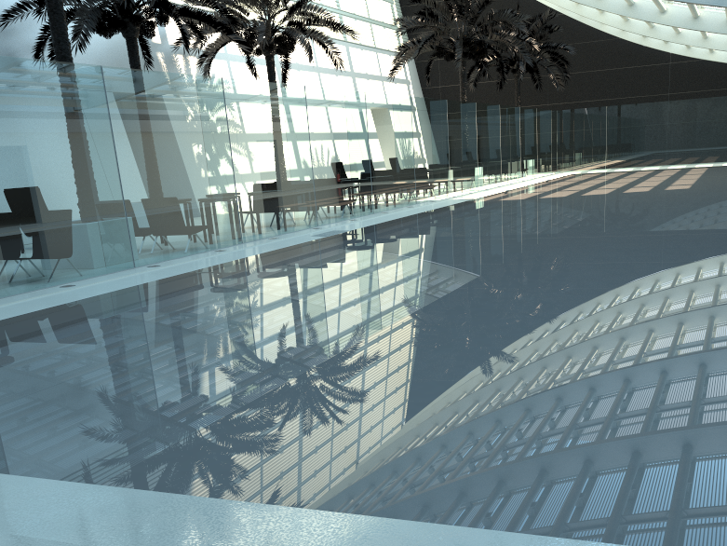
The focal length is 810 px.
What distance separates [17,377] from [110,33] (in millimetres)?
14700

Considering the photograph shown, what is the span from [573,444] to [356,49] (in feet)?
110

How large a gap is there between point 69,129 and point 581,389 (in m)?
8.44

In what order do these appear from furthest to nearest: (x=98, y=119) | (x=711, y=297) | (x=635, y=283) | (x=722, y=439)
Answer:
(x=98, y=119) → (x=635, y=283) → (x=711, y=297) → (x=722, y=439)

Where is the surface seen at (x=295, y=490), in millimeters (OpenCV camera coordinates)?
(-294, 921, 3385)

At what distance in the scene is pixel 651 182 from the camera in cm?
2563

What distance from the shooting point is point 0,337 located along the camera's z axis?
751cm

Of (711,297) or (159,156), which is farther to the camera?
(159,156)

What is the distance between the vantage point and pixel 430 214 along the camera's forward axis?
18.7 m

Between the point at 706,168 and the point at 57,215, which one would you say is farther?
the point at 706,168

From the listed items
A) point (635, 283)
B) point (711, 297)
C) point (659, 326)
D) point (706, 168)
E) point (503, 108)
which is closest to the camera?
point (659, 326)

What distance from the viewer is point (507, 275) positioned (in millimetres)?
9003

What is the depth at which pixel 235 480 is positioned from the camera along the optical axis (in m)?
3.56

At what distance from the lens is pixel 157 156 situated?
12.5 m

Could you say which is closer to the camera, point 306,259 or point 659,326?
point 659,326

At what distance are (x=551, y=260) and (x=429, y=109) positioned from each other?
45.1ft

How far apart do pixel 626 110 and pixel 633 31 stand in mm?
5933

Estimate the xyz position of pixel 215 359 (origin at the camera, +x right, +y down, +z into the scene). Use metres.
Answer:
(-1.09, 0.63, 6.00)

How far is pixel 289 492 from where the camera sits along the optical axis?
11.1 ft

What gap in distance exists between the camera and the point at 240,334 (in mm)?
6819

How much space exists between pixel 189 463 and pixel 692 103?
36.1 meters

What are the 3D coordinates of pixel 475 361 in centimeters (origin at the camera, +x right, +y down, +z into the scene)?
(74, 58, 534)

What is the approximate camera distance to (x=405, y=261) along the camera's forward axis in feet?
35.6
